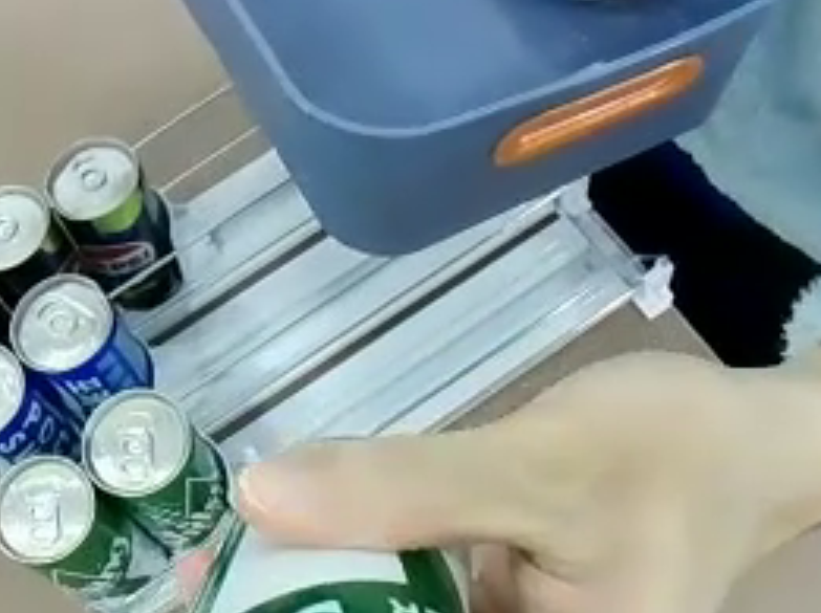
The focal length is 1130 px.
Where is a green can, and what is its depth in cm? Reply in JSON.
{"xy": [70, 532], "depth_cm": 50.6}
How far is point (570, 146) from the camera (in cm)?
39.2
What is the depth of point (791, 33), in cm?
47.5
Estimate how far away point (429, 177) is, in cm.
36.7
